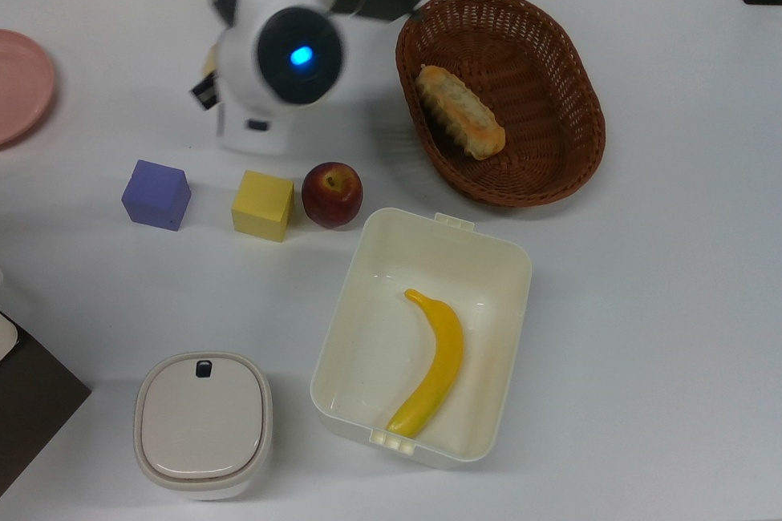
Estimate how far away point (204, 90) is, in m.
0.761
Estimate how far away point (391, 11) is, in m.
0.591
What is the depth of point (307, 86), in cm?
53.1
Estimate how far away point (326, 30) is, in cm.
51.9
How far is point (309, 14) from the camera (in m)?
0.512
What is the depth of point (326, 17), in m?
0.518
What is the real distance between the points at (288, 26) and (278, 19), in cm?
0.8
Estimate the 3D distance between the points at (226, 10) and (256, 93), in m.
0.073
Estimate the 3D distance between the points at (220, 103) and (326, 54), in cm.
16.4
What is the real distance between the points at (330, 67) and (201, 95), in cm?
27.5
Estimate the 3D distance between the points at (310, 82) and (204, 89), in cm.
26.4
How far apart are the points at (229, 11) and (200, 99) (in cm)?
22.7
